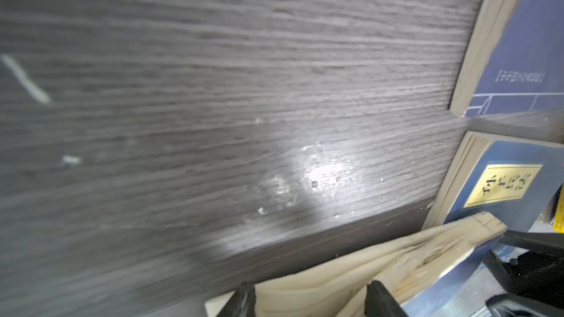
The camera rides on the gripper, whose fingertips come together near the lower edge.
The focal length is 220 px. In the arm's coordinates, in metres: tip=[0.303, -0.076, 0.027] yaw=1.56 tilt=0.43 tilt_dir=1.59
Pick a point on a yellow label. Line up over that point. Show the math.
Yellow label: pixel (504, 182)
Going straight down, the gripper lands at: (298, 276)
Gap right in the picture ≈ 0.157 m
Gap up in the picture ≈ 0.014 m
Picture right, in the arm's axes = (cos(yaw), sin(yaw)) = (cos(1.56), sin(1.56)) = (0.011, 1.000)
Picture up, in the arm's axes = (-sin(yaw), cos(yaw)) = (-1.000, 0.011)
Move = gap right * picture right + gap up * picture up = 0.157 * (0.011, 1.000) + 0.014 * (-1.000, 0.011) = (-0.012, 0.157) m
Goal = tip + move = (0.303, -0.076) + (-0.012, 0.157) = (0.291, 0.081) m
Length of the move = sqrt((-0.012)^2 + 0.157^2) = 0.157 m
Already lined up (within 0.02 m)? 0.157 >= 0.02, so no
